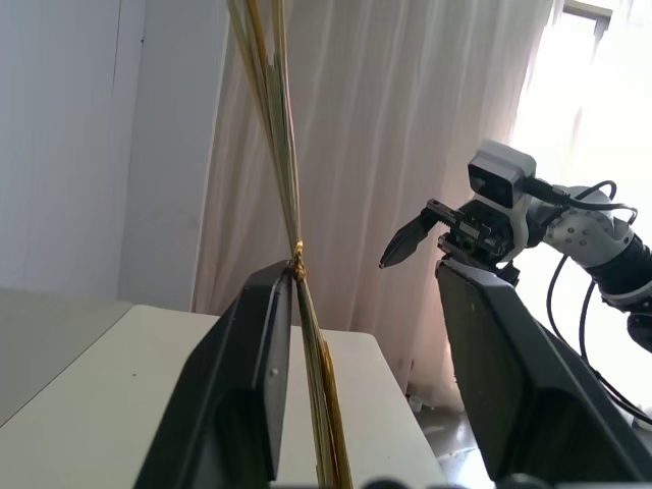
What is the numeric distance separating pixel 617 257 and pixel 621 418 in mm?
367

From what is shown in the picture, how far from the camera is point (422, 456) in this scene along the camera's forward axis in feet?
1.35

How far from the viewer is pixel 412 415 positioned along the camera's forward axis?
0.48 meters

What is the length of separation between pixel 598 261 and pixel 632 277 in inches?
1.28

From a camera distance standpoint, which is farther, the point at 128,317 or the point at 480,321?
the point at 128,317

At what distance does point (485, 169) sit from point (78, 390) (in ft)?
1.53

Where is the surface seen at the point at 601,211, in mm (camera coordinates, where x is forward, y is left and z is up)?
(340, -236, 31)

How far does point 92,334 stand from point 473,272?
617mm

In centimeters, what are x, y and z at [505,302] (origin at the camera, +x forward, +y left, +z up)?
(7.4, -3.3, -1.0)

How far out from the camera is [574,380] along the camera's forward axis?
6.4 centimetres

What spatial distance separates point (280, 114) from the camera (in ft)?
0.30

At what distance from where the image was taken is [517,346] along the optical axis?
6.6 centimetres

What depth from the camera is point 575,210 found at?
13.50 inches

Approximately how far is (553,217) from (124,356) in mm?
524

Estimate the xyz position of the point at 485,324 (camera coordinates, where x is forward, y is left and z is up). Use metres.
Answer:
(0.074, -0.029, -0.014)

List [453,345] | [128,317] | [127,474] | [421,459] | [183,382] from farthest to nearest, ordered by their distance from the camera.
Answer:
1. [128,317]
2. [421,459]
3. [127,474]
4. [453,345]
5. [183,382]

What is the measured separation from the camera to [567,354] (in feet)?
0.22

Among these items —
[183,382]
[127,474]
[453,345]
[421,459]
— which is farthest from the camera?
[421,459]

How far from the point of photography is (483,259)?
0.35 meters

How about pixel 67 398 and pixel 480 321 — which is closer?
pixel 480 321

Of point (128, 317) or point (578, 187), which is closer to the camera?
point (578, 187)

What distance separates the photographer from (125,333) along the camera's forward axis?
1.927 feet

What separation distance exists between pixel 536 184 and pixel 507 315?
29.0 centimetres
